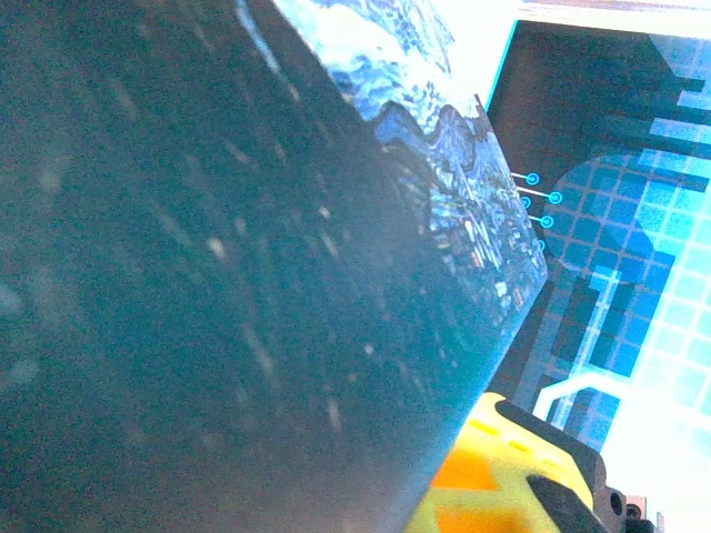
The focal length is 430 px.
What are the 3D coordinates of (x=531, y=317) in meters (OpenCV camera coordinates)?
(0.259, 0.075, 0.633)

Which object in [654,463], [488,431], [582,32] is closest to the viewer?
[488,431]

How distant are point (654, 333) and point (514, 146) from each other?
32.7cm

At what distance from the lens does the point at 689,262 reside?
0.563m

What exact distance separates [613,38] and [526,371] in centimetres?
49.5

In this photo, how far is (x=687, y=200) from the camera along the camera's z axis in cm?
56.8

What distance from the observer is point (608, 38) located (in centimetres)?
61.3

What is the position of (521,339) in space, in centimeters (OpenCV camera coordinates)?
(24.5, 10.8, 63.6)

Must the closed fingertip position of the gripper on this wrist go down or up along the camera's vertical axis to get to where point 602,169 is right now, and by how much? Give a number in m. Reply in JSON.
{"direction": "up", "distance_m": 0.171}

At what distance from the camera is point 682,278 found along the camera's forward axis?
0.565m

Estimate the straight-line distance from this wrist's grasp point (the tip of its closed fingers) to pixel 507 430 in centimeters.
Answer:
5.2

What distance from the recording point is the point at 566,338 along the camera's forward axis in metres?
0.613

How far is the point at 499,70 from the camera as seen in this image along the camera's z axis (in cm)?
63.8

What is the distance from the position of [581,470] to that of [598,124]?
0.624 meters

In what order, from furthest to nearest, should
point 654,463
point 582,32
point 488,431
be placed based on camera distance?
1. point 582,32
2. point 654,463
3. point 488,431

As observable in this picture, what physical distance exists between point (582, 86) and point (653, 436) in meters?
0.496

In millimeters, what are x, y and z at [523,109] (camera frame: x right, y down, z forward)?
(256, -238, 654)

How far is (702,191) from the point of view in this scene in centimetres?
56.3

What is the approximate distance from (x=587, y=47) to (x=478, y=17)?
0.868 feet

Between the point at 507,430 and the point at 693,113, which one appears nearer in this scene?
the point at 507,430

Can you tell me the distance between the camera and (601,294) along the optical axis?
1.968ft

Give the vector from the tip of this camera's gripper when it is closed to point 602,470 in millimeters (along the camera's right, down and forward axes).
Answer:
(73, 27, 36)

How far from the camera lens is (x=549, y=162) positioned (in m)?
0.636

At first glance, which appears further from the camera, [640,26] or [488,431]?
[640,26]

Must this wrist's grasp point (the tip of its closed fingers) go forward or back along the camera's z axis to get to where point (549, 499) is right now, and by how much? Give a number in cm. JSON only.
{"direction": "back", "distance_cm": 3.7}

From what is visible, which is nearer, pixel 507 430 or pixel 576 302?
pixel 507 430
